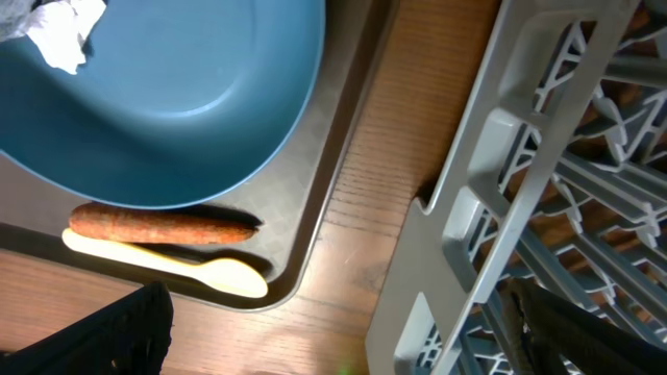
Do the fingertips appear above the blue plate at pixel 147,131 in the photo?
no
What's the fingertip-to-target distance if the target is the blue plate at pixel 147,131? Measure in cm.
18.6
